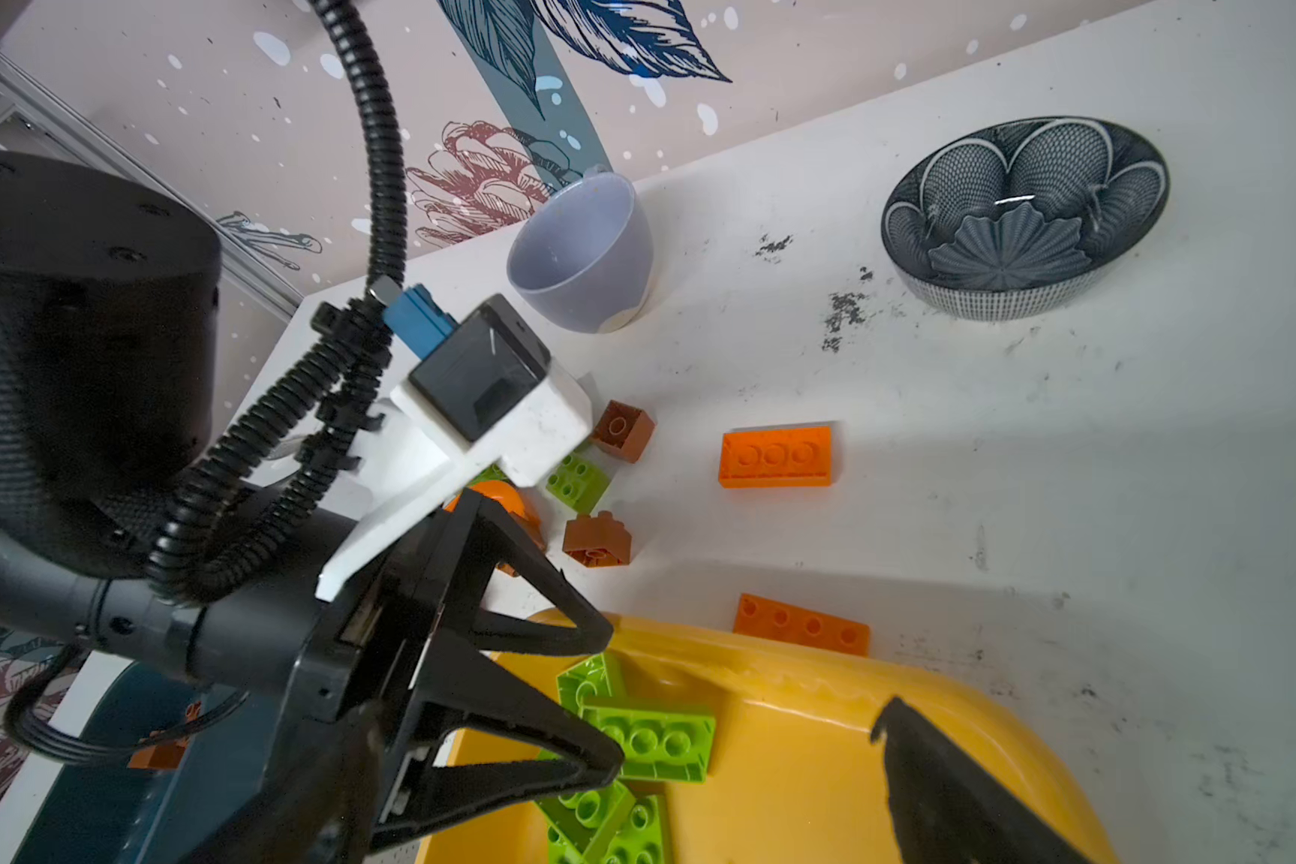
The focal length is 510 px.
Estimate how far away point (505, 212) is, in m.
0.62
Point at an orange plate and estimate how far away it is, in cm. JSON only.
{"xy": [783, 458], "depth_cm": 29.3}
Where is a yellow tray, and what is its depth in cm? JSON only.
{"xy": [783, 827], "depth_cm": 22.1}
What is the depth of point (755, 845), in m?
0.22
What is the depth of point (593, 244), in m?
0.45
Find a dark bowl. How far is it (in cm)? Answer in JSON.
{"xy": [1013, 214], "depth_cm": 28.9}
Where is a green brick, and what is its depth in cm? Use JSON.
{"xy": [578, 483], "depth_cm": 34.8}
